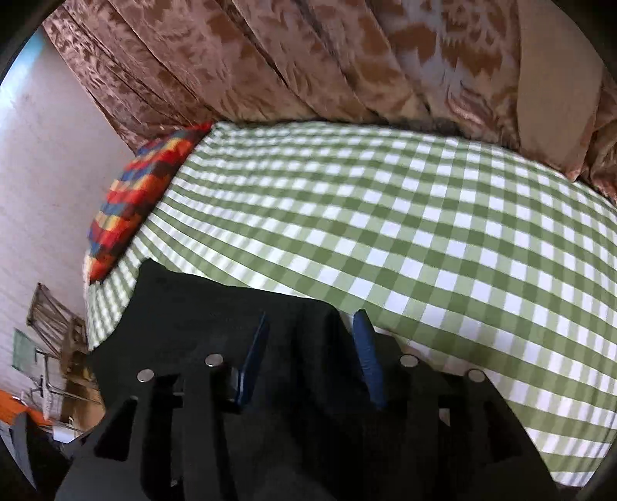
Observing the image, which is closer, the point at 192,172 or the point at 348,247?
the point at 348,247

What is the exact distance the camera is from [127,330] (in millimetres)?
243

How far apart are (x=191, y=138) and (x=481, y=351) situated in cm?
58.2

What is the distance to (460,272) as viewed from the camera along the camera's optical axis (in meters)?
0.149

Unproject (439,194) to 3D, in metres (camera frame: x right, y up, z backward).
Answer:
(0.121, 0.059, -0.187)

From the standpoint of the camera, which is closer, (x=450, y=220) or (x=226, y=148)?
(x=450, y=220)

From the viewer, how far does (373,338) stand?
97 millimetres

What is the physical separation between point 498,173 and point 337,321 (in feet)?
0.701

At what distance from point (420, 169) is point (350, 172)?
0.246ft

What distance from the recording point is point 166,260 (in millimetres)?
306

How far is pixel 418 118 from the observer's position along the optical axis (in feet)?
0.736

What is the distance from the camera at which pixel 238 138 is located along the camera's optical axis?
401 mm

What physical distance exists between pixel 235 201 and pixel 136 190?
11.27 inches

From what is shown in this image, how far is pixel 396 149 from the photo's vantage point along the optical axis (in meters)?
0.232

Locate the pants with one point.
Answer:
(216, 308)

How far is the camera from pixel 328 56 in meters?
0.191

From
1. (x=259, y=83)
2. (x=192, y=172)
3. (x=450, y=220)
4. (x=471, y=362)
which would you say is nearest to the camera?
(x=471, y=362)

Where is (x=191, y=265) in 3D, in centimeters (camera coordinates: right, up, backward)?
(-14.4, -0.9, -26.8)
